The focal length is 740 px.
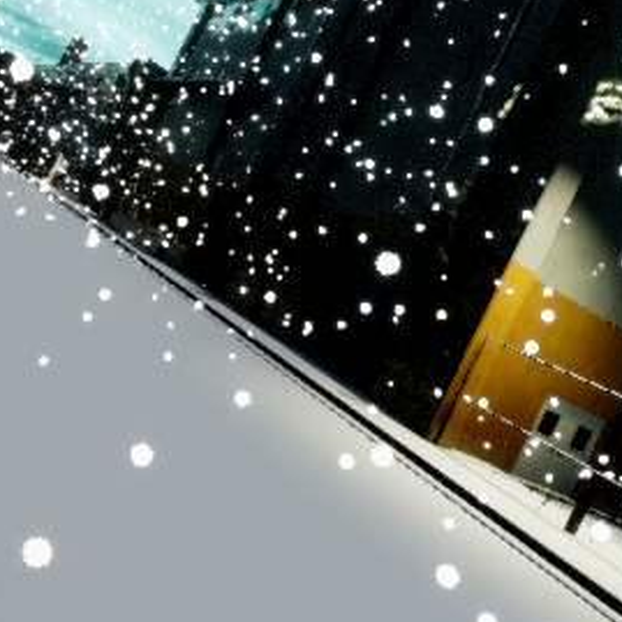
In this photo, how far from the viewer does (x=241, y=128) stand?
34466mm

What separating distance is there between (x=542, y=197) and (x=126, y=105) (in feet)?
115

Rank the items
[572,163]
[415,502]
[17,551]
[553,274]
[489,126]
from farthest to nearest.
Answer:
[553,274] > [572,163] > [415,502] > [17,551] > [489,126]

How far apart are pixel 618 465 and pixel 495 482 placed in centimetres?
780

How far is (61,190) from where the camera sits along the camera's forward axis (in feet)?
174

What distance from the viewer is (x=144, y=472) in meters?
7.60

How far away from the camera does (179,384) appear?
486 inches

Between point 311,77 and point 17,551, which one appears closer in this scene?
point 17,551

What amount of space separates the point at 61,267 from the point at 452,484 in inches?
411

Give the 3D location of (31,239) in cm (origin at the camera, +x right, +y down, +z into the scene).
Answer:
(-819, -213, 2056)

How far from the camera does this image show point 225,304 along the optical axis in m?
29.1

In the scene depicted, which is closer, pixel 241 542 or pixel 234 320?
pixel 241 542

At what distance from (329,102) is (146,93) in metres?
22.8

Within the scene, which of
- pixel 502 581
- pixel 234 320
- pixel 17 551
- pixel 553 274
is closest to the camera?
pixel 17 551

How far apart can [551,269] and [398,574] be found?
539 inches

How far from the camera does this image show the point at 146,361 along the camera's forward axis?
12724 mm

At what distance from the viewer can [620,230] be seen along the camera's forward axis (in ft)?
71.7

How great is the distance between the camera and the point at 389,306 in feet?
76.2

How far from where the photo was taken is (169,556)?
615 cm

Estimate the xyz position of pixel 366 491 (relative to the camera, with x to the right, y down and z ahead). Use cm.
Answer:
(75, 266, 1206)

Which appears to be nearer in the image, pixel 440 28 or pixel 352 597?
pixel 352 597

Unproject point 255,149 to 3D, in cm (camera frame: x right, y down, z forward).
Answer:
(-261, -743, 3265)

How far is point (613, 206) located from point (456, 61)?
6930mm
